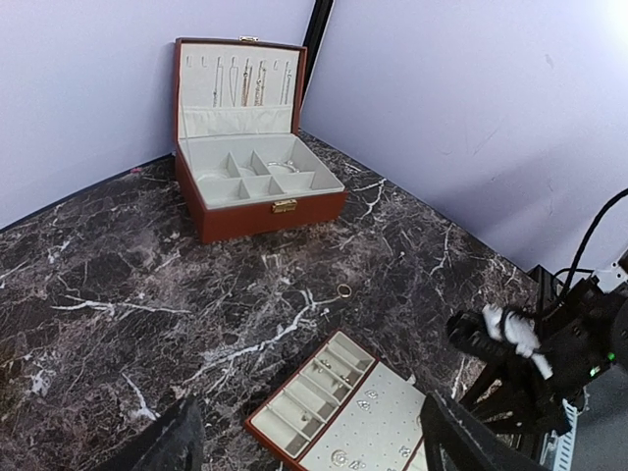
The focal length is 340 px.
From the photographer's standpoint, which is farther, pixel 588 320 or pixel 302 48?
pixel 302 48

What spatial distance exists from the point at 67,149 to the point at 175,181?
0.621 feet

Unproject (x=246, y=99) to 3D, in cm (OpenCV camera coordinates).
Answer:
(-10.3, -23.8, 54.6)

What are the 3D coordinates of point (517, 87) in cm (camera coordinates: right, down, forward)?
(41.7, -29.4, 52.9)

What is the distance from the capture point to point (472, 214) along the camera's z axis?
0.706 meters

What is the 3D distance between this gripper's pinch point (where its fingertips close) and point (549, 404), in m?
0.213

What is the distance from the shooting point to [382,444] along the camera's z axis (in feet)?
0.925

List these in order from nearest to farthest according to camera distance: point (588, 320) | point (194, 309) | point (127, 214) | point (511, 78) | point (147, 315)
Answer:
point (588, 320) → point (147, 315) → point (194, 309) → point (127, 214) → point (511, 78)

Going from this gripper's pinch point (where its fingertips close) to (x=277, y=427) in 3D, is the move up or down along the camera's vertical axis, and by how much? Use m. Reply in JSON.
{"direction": "down", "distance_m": 0.124}

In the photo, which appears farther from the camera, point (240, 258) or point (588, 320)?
point (240, 258)

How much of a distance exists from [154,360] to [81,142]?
35.1 cm

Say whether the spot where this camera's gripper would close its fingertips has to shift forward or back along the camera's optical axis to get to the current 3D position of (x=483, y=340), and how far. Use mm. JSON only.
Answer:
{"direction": "forward", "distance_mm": 120}

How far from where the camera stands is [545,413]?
0.617 feet

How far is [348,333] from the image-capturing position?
40.1 cm

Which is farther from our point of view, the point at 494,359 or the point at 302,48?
the point at 302,48

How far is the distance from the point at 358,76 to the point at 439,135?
233 millimetres

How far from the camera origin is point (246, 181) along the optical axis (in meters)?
0.514

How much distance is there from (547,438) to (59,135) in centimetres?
82.0

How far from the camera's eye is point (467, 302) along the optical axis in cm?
49.5

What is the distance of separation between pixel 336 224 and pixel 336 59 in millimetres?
447

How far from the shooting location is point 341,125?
0.808 meters

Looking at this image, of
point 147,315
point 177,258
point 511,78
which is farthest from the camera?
point 511,78

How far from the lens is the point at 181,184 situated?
508mm

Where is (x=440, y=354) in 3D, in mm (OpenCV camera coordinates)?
(179, 157, 408)

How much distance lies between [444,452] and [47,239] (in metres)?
0.490

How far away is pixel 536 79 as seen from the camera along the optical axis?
49.9 cm

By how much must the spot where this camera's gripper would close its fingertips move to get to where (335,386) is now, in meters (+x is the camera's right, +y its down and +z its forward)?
(0.028, 0.100, 0.232)
